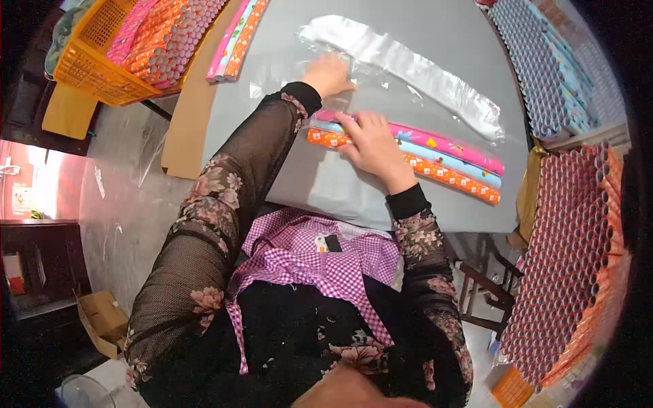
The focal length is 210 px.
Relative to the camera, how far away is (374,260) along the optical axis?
0.438 meters

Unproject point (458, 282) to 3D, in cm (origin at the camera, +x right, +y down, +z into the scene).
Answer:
(70.3, 39.9, 81.3)

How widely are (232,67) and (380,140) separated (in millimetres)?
384

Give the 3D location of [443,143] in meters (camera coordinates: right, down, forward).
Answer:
(0.258, -0.121, 0.361)

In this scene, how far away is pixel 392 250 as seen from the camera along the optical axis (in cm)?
41.4

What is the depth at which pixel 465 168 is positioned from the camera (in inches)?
14.24

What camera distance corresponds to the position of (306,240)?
15.56 inches

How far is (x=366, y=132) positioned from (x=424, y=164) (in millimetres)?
140

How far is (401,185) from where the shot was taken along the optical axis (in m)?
0.341

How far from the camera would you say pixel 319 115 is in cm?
37.5

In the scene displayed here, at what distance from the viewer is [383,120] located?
0.355 metres

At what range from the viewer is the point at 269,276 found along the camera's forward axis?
0.248 m

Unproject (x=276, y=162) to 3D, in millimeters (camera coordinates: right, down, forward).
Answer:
(-57, -56, 286)

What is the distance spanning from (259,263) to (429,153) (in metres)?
0.368

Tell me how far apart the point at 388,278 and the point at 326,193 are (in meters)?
0.233

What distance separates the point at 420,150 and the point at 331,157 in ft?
0.589

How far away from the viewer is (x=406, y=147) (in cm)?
37.3
